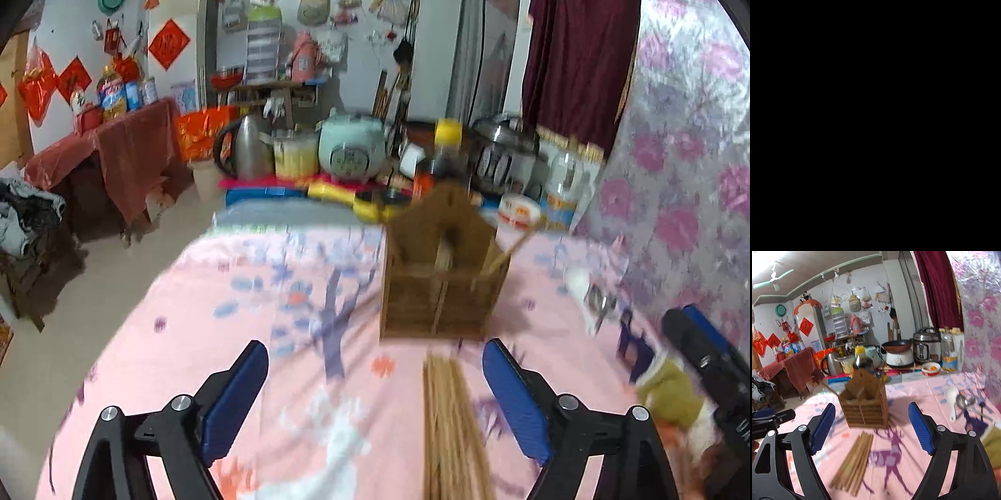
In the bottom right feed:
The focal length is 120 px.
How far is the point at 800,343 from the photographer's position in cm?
175.5

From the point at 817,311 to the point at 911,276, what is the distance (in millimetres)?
2073

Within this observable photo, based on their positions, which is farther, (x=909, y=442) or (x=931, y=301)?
(x=931, y=301)

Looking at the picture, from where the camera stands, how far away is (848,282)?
188.9cm

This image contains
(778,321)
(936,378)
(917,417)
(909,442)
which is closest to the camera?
(917,417)

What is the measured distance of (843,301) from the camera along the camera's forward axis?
208.8cm

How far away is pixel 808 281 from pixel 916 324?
2.457 metres

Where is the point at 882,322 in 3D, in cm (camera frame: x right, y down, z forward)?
(12.2, -109.0, 223.4)

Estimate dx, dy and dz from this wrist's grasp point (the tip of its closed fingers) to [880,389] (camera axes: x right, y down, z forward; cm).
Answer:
(1.5, 0.5, 20.3)

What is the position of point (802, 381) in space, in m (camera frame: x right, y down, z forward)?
(-1.224, 0.105, 1.681)

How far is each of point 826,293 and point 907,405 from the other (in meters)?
2.813

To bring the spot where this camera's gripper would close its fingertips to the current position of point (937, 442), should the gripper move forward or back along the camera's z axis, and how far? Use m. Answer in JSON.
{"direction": "back", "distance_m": 0.061}

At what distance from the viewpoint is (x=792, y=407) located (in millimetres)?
1540

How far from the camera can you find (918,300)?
1.762 meters

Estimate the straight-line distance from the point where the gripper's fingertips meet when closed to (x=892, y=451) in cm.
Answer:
22.8

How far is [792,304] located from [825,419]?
3.561m

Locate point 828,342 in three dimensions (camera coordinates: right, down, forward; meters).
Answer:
(-0.928, -0.625, 2.078)

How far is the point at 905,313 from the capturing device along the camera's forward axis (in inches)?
76.32

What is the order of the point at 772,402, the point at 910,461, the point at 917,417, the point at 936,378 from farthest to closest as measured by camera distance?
the point at 772,402
the point at 936,378
the point at 910,461
the point at 917,417

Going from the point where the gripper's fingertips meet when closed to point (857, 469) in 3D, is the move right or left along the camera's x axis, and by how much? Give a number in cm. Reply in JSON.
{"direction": "left", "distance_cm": 4.2}

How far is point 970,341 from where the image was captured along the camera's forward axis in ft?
1.509

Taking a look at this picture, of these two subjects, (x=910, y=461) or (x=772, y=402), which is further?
(x=772, y=402)

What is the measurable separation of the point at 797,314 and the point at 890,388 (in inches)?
106.27

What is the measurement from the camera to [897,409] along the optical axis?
17.62 inches

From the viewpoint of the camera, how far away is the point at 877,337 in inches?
94.16

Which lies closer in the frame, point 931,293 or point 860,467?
point 860,467

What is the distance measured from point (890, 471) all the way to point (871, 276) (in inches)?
107.94
